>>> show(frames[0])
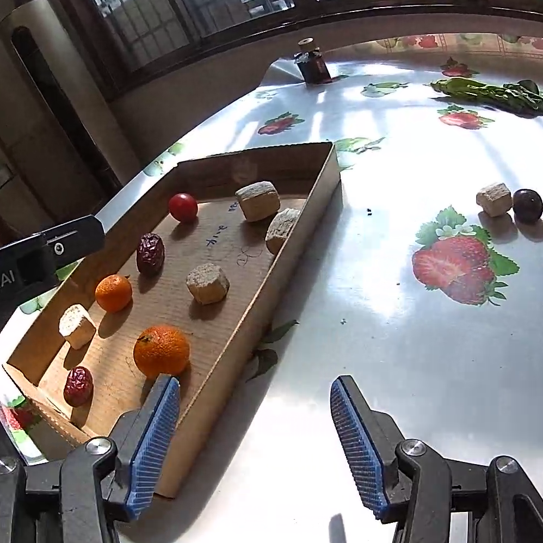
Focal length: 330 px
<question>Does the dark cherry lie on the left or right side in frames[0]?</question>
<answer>Right.</answer>
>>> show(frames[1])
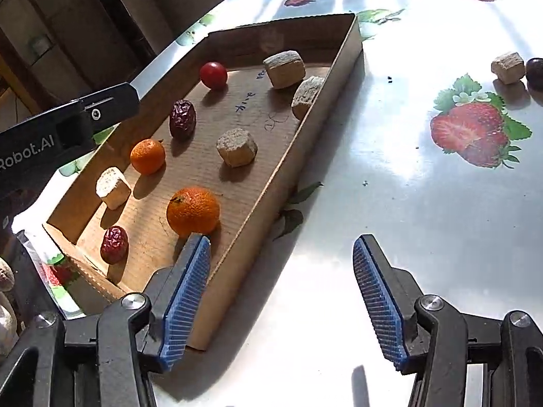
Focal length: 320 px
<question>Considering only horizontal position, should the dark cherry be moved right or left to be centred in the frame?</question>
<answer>Left.</answer>
